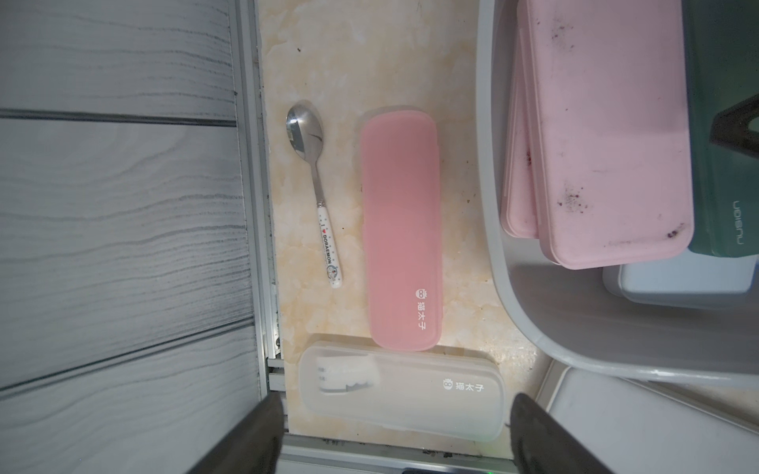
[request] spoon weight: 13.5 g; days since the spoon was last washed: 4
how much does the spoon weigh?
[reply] 13.5 g
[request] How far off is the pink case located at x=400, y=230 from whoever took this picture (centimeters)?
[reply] 25.3 cm.
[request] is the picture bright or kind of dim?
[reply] kind of dim
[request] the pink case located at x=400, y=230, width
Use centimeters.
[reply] 7.6 cm.
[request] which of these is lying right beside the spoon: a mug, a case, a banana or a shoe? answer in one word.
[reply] case
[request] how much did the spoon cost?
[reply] i can't tell the spoon's price from a photo.
